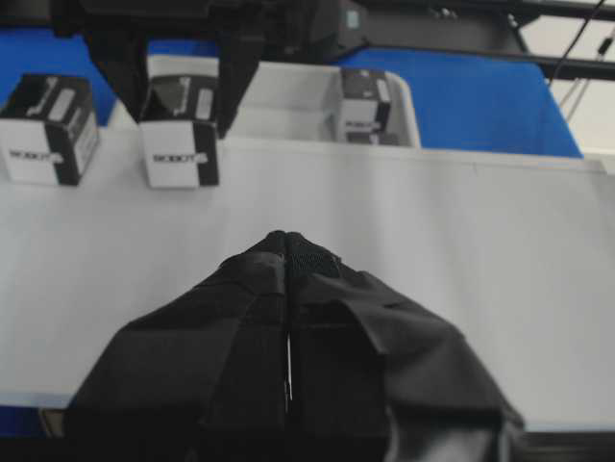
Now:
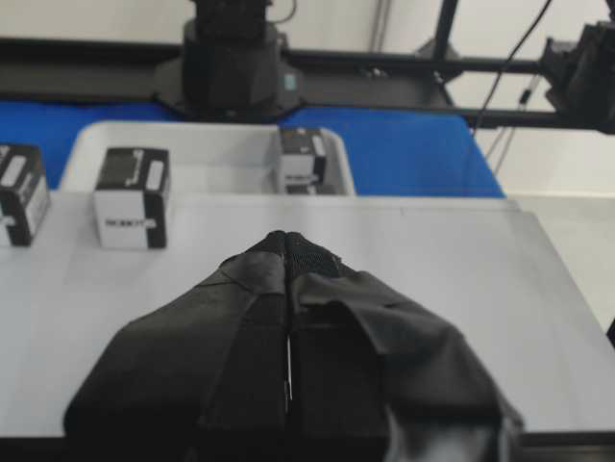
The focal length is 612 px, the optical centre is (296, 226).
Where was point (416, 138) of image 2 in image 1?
[487, 86]
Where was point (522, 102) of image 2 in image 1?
[600, 52]
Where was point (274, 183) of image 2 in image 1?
[333, 129]
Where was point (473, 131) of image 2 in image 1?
[549, 81]
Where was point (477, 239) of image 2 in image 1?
[554, 201]
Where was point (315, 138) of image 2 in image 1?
[379, 82]
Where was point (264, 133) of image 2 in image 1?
[324, 74]
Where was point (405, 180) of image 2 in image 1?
[474, 132]
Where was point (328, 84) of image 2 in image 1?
[393, 23]
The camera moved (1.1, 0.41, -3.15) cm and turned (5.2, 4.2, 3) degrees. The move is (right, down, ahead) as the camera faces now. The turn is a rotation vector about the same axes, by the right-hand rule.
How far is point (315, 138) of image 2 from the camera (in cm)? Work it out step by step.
In image 1: (379, 82)
Lens distortion: small
With the camera's turn undone = (379, 82) rotated by (-5.2, -4.2, -3) degrees = (327, 137)
Parallax in x = 327 − 315 = 12 px
Pixels from centre = 327 − 296 = 31 px
Depth = (focal length × move right − pixels from centre × move ahead) ÷ parallax = (612 × 1.1 − 31 × (-3.15)) ÷ 12 = (673.2 − (-97.65)) ÷ 12 = 770.85 ÷ 12 = 64.2 cm
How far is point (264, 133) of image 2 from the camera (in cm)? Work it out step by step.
In image 1: (324, 74)
Lens distortion: small
With the camera's turn undone = (324, 74) rotated by (-5.2, -4.2, -3) degrees = (273, 132)
Parallax in x = 273 − 264 = 9 px, too small to triangulate
Depth ≈ 66.3 cm
